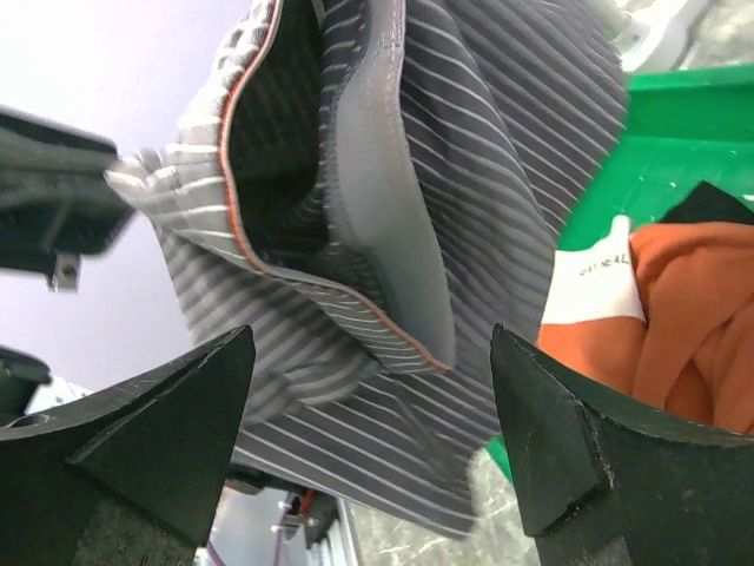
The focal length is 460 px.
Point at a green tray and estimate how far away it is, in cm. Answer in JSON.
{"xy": [687, 136], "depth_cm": 30.3}
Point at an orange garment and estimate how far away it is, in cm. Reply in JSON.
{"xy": [657, 327], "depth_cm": 23.3}
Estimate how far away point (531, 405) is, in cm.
10.5
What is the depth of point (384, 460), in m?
0.170
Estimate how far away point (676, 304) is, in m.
0.233
